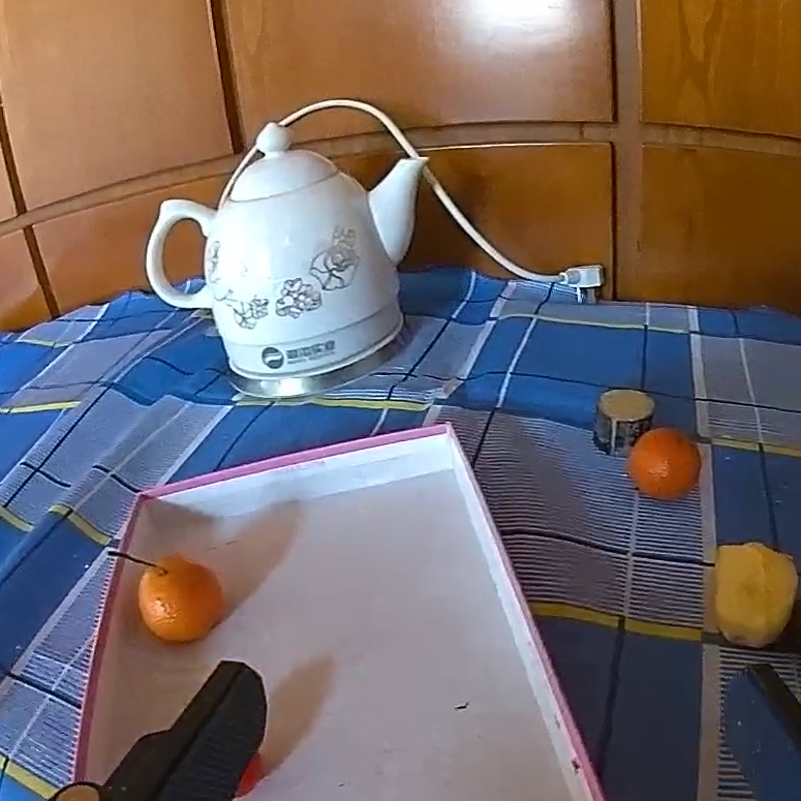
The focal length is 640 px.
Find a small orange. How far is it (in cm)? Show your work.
Location: (661, 462)
Edge pixels: (627, 464), (700, 464)
Size in the image = 700 - 627 = 73 px
True size ≈ 3.9 cm
Distance = focal length · true size / size in the image = 640 · 3.9 / 73 = 34.2 cm
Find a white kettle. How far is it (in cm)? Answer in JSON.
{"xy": [300, 289], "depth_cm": 41.0}
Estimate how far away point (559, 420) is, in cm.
40.0
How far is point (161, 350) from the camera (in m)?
0.52
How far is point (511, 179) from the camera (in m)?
0.53
